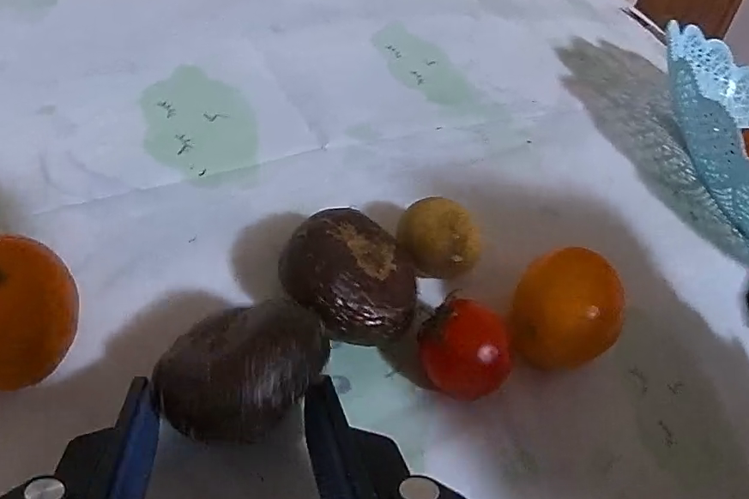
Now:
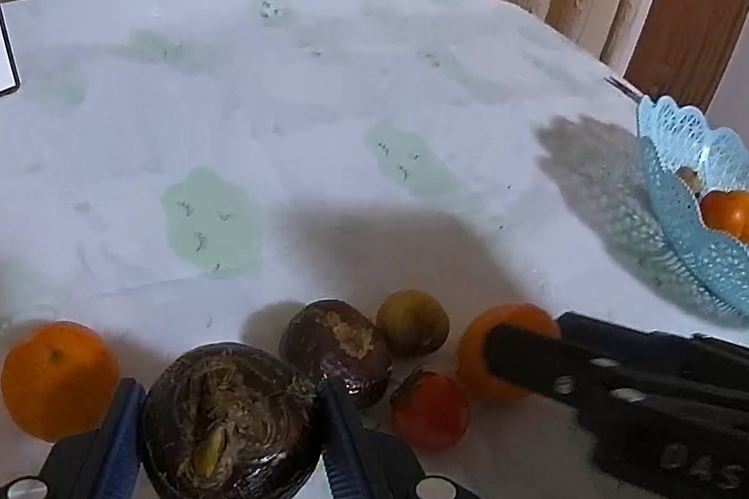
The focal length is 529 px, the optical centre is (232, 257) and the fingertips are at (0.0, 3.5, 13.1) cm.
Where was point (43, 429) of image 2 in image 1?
out of view
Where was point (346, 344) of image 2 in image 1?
[364, 261]
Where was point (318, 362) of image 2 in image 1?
[330, 283]
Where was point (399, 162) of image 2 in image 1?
[412, 67]
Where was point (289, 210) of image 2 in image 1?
[288, 111]
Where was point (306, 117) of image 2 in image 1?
[307, 17]
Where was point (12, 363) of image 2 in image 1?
out of view
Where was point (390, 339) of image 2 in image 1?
[417, 255]
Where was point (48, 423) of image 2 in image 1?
out of view
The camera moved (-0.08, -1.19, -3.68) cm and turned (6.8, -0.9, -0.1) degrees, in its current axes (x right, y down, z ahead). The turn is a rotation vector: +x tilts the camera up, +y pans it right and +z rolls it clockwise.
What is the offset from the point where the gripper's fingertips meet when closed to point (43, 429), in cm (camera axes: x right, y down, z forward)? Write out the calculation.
In image 1: out of view, so can't triangulate
Depth ≈ 14.8 cm
Right of the camera ≈ -5.8 cm
Down from the camera ≈ 5.3 cm
From the fingertips = (right, down, depth) − fingertips = (-5.8, 5.3, 14.8) − (0.0, 3.5, 13.1) = (-5.8, 1.8, 1.7) cm
Would the fingertips close on that exact spot? no
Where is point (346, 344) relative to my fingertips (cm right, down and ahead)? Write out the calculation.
In image 1: (364, 261)
Lens distortion: small
Corrected for the turn = (364, 261) rotated by (-6.8, 0.9, 0.1) degrees = (374, 325)
Disparity in x = 374 − 346 = 28 px
Pixels from centre = 374 − 232 = 142 px
Depth = (focal length × move right − pixels from centre × move ahead) / disparity = (529 × (-0.08) − 142 × (-3.68)) / 28 = (-42.32 − (-522.56)) / 28 = 480.24 / 28 = 17.2 cm
Right of the camera = (x − centre x) × depth / focal length = (346 − 232) × 17.2 / 529 = 3.7 cm
Down from the camera = (y − centre y) × depth / focal length = (344 − 257) × 17.2 / 529 = 2.8 cm
From the fingertips = (right, down, depth) − fingertips = (3.7, 2.8, 17.2) − (0.0, 3.5, 13.1) = (3.7, -0.7, 4.1) cm
Would the fingertips close on that exact spot? no
